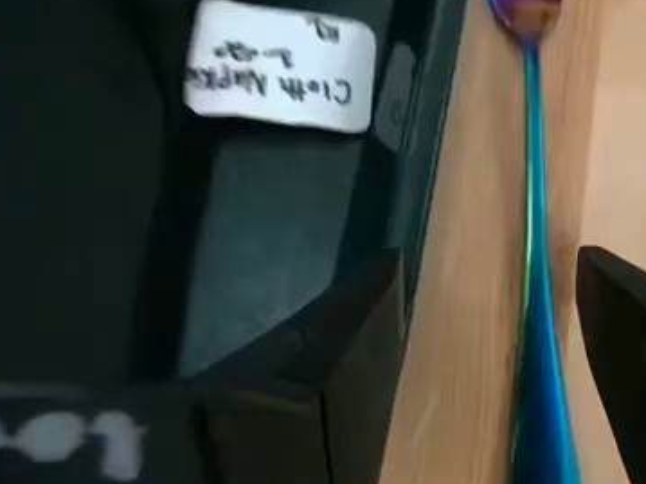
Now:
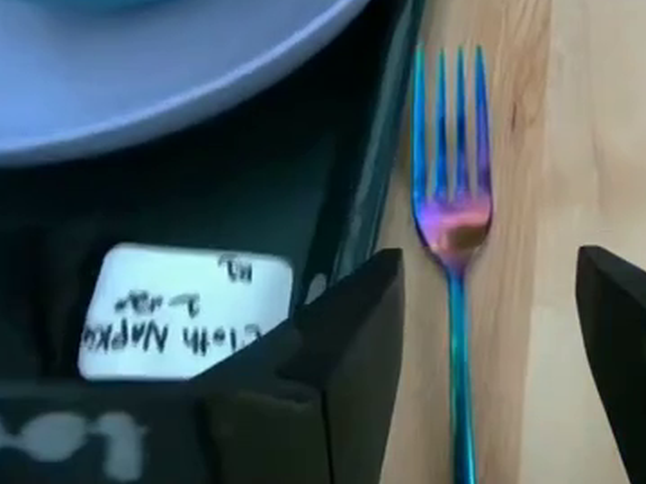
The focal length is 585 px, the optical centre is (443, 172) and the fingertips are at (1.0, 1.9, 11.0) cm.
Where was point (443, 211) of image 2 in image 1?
out of view
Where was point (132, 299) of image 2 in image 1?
[228, 48]
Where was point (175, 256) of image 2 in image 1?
[263, 13]
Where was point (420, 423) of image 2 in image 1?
[499, 182]
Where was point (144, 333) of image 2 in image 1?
[245, 78]
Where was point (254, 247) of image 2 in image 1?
[337, 10]
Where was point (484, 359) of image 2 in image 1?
[554, 123]
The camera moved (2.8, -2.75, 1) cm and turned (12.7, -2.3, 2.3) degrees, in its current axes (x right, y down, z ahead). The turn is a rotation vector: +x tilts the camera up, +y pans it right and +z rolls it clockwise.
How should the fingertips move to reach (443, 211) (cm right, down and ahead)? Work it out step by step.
Match in image 1: out of view, so can't triangulate
Estimated depth ≈ 17.5 cm
Right of the camera = (x − centre x) × depth / focal length = (443 − 443) × 17.5 / 585 = 0.0 cm
Down from the camera = (y − centre y) × depth / focal length = (211 − 172) × 17.5 / 585 = 1.2 cm
From the fingertips = (right, down, depth) − fingertips = (0.0, 1.2, 17.5) − (1.0, 1.9, 11.0) = (-1.0, -0.7, 6.5) cm
If I closed now, would that point be between the fingertips? no
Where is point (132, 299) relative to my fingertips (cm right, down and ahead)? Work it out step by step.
Match in image 1: (228, 48)
Lens distortion: small
With the camera's turn undone = (228, 48) rotated by (-12.7, 2.3, -2.3) degrees = (256, 188)
Parallax in x = 256 − 132 = 124 px
Pixels from centre = 256 − 443 = -187 px
Depth = (focal length × move right − pixels from centre × move ahead) / parallax = (585 × 2.8 − (-187) × 1) / 124 = (1638 − (-187)) / 124 = 1825 / 124 = 14.7 cm
Right of the camera ≈ -7.9 cm
Down from the camera ≈ 3.3 cm
From the fingertips = (right, down, depth) − fingertips = (-7.9, 3.3, 14.7) − (1.0, 1.9, 11.0) = (-8.9, 1.4, 3.7) cm
If I closed now, would that point be between the fingertips? no
